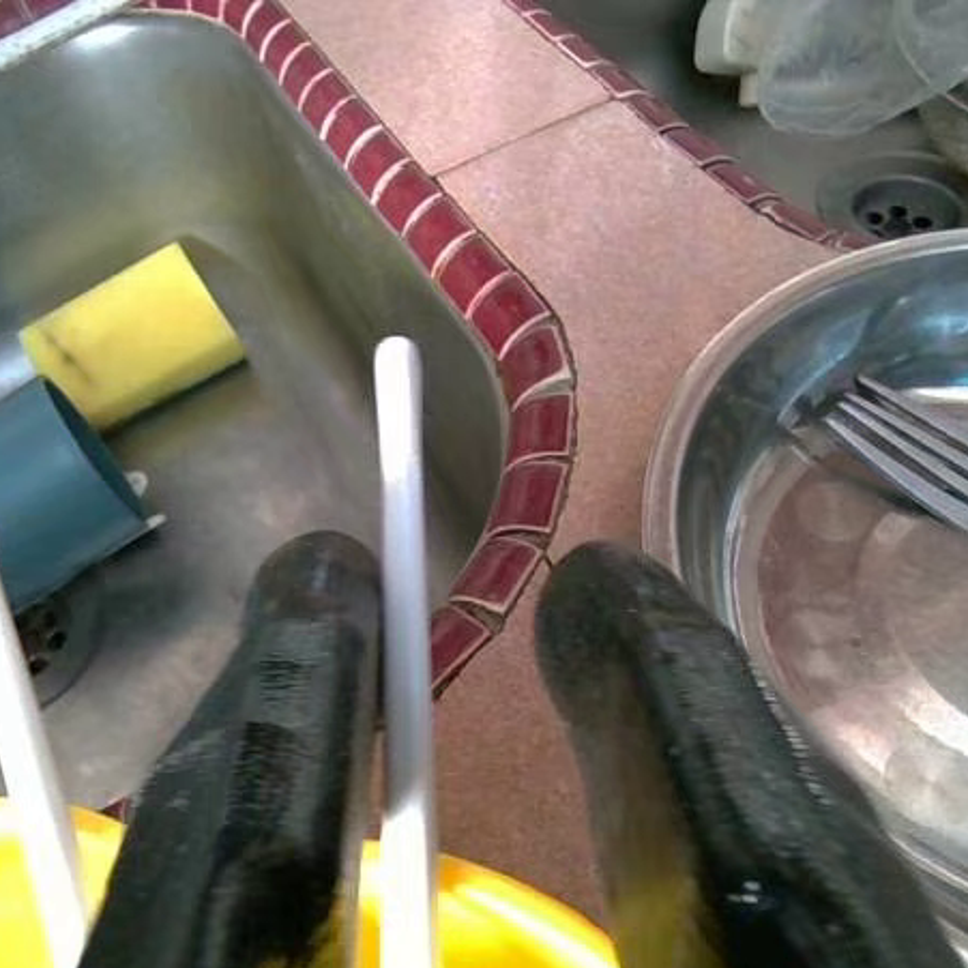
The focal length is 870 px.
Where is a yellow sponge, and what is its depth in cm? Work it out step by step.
Location: (147, 333)
Opposite edges: (99, 286), (162, 400)
Span in pixels = √((162 − 99)² + (400 − 286)²) = 130 px
Real span ≈ 6.4 cm
Depth = focal length × real span ÷ span in pixels = 870 × 6.4 ÷ 130 = 42.8 cm
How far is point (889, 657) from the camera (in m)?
0.158
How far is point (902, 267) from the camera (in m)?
0.169
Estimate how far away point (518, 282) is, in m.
0.224
